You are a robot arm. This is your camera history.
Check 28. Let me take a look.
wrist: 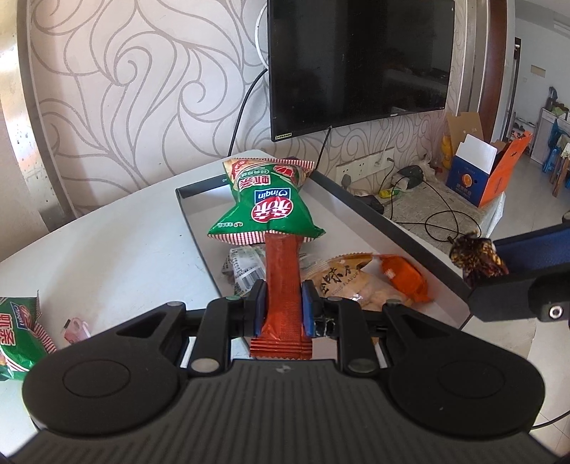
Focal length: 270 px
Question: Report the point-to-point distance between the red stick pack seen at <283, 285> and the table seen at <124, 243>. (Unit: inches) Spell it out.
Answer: ten inches

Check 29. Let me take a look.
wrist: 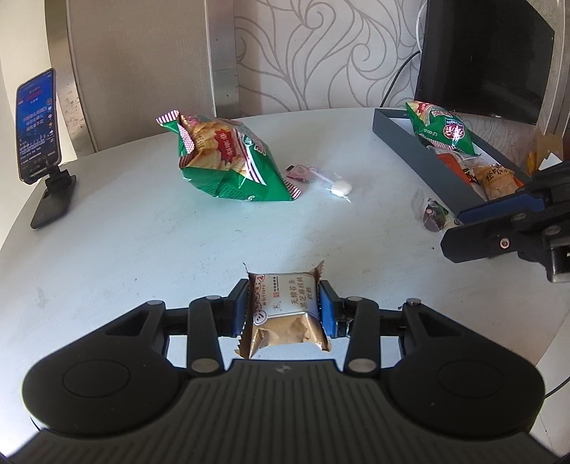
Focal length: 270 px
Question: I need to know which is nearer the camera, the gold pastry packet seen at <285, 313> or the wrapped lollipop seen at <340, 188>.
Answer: the gold pastry packet

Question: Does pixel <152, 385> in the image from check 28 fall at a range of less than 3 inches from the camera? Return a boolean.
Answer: true

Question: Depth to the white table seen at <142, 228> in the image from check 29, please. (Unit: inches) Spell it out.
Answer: nine inches

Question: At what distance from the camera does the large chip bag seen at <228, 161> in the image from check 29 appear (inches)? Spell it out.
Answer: eight inches

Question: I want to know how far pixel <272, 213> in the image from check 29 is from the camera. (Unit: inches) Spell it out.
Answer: ten inches

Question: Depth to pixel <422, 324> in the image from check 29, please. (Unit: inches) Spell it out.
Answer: three inches

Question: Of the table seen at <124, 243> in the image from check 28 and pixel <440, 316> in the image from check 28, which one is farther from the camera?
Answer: the table seen at <124, 243> in the image from check 28

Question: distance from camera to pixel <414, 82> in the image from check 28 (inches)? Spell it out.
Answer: twenty-nine inches

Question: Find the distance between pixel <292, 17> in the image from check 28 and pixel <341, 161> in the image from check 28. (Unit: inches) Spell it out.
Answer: twenty inches

